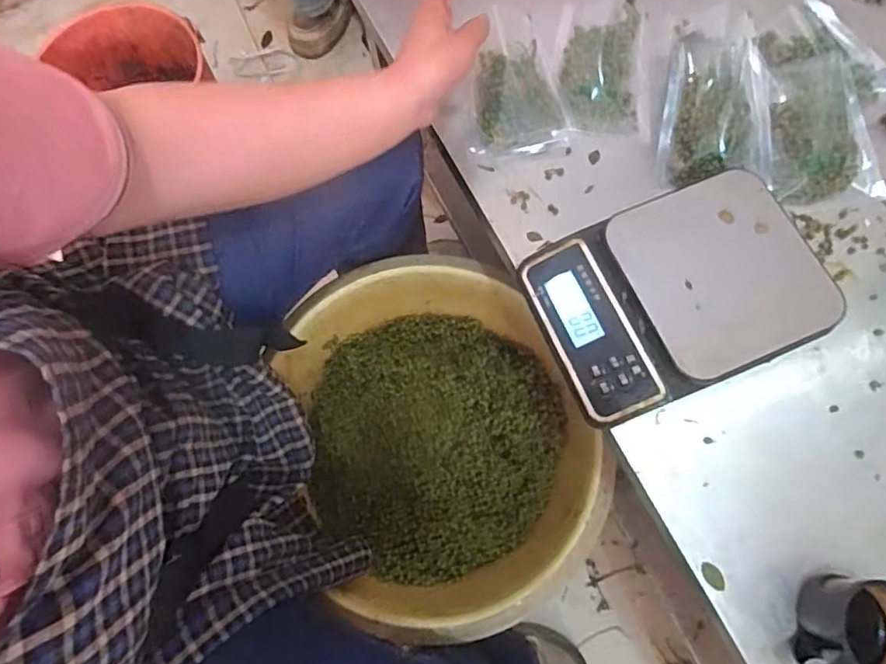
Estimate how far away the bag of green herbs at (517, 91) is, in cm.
53.8
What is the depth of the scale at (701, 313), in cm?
45.8
